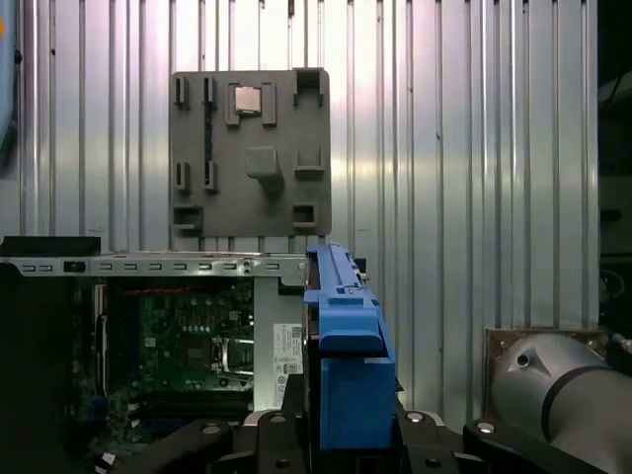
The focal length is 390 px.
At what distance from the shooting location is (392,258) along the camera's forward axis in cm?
52.6

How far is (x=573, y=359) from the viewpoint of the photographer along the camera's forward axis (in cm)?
45.0

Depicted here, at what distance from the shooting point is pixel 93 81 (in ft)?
1.708

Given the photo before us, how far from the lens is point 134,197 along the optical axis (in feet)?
1.707

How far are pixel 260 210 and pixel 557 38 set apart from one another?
1.544 ft

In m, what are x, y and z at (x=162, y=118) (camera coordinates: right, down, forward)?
(-0.203, -0.164, 0.522)

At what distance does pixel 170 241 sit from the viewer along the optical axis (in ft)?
1.709

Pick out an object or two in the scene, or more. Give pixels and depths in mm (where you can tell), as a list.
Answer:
- disk (348, 346): 106 mm
- motherboard (187, 346): 501 mm
- grey fixture plate (252, 147)

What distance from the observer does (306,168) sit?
1.570ft

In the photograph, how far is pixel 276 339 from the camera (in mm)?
363

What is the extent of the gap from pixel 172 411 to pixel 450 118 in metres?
0.530

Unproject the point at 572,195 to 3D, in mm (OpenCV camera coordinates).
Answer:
(353, -64, 530)

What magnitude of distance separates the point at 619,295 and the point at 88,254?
1584 mm

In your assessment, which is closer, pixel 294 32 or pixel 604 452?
pixel 604 452

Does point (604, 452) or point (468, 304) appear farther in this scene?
point (468, 304)

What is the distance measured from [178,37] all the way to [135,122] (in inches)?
5.10

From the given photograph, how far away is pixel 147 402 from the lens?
0.495 metres
